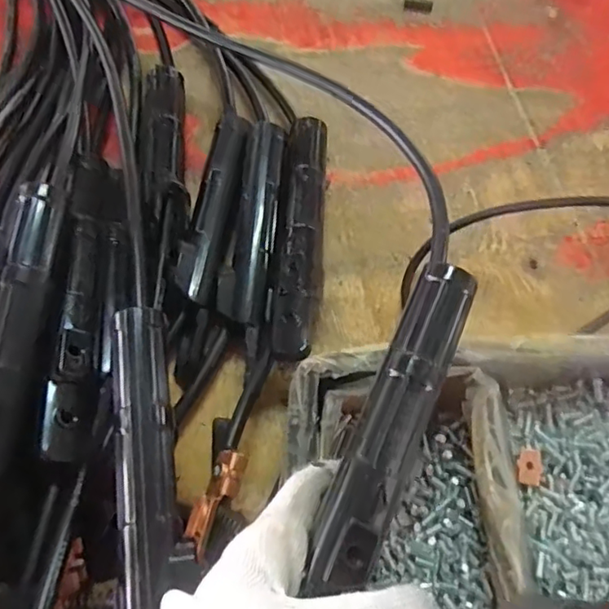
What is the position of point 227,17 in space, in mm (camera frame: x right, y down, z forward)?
(-68, -252, 510)

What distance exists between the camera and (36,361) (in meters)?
0.295

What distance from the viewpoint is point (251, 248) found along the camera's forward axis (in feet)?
1.253

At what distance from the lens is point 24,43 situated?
1.528 ft

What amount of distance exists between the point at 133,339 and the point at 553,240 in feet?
1.015

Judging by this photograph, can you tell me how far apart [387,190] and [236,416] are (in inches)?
8.54

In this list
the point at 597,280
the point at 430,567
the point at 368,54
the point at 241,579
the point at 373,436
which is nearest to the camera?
the point at 241,579

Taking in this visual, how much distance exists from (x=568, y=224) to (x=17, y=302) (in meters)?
0.375

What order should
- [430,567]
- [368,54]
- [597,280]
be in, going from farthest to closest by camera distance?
[368,54] > [597,280] > [430,567]

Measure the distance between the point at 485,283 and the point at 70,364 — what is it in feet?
0.898

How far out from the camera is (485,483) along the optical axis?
31.0cm

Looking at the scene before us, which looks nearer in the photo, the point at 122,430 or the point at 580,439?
the point at 122,430

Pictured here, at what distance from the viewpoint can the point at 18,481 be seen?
290 millimetres

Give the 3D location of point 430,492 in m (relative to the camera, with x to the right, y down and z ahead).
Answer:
(0.071, 0.105, 0.333)

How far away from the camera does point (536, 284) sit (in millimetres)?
415

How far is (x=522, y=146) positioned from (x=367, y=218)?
14.9cm

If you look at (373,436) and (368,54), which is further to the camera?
(368,54)

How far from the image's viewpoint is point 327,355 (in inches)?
12.97

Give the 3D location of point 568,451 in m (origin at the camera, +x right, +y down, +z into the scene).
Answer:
(0.158, 0.088, 0.355)

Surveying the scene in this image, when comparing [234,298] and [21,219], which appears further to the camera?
[234,298]

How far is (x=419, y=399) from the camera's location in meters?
0.263

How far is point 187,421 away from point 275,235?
13.1 centimetres

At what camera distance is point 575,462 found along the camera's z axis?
13.88 inches
